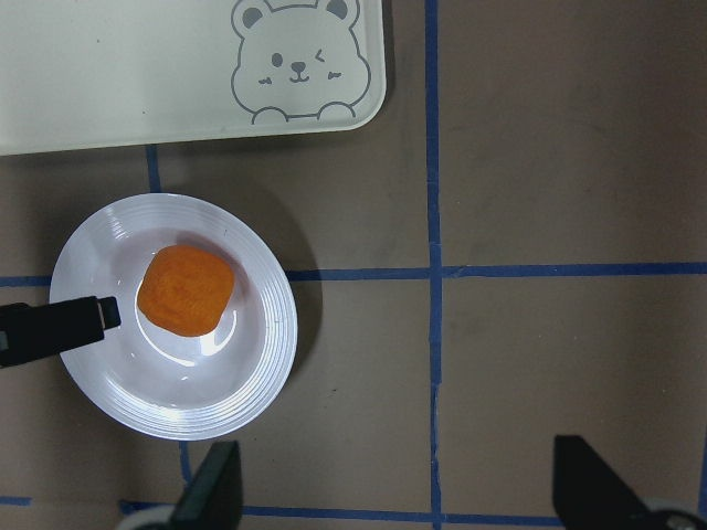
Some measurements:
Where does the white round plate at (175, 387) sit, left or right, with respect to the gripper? left
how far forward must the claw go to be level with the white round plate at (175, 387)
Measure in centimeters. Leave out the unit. 30.7
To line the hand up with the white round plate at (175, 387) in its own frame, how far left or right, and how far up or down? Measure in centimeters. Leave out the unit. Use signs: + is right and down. [-18.0, 9.0]
